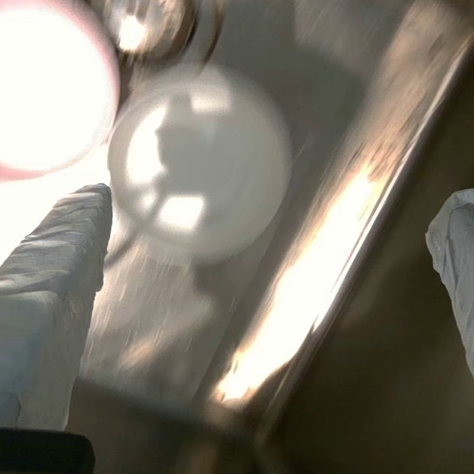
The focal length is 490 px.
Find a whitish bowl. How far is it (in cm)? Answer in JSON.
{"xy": [200, 162], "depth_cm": 37.4}
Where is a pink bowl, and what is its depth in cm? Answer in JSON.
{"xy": [14, 82], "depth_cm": 33.2}
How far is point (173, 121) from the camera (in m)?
0.365
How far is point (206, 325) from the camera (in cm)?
39.8
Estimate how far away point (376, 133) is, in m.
0.393
